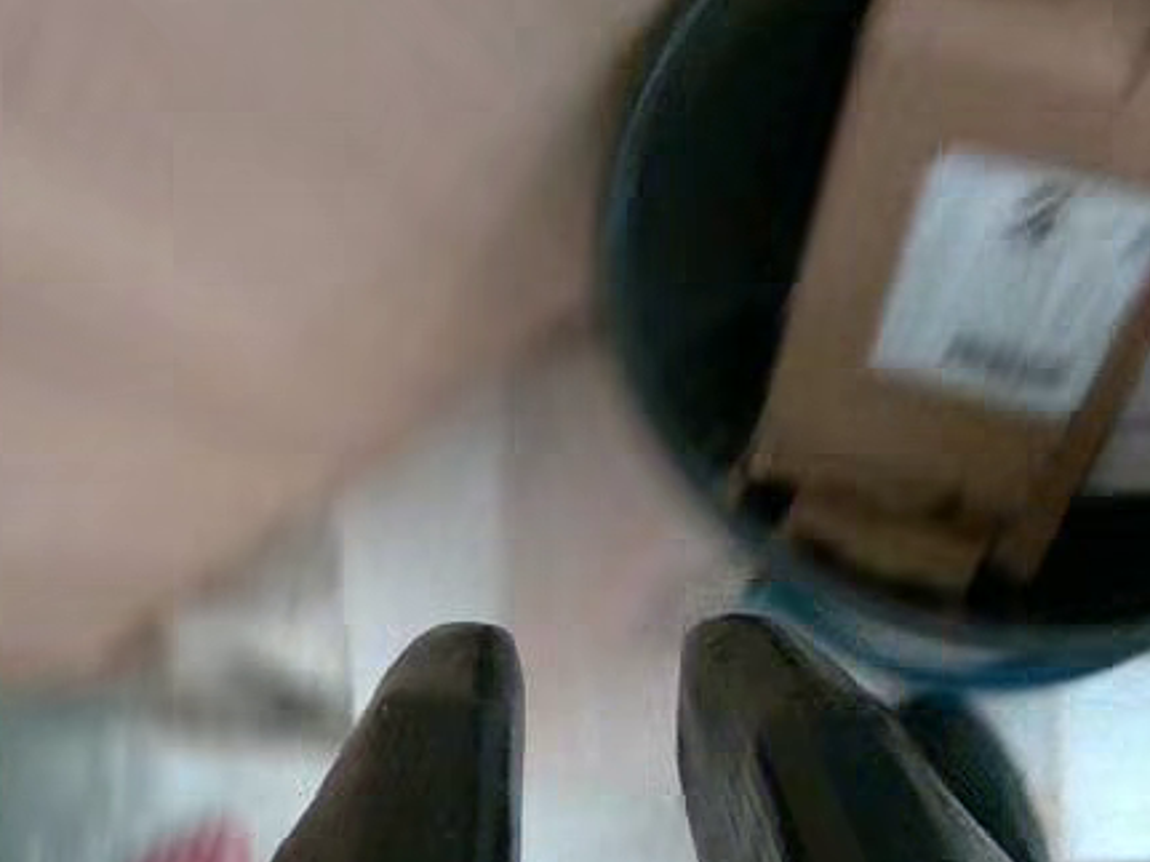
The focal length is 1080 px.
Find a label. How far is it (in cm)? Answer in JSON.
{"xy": [1028, 260], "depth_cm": 39.3}
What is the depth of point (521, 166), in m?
0.430
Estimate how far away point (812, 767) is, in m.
0.070
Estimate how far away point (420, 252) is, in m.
0.439
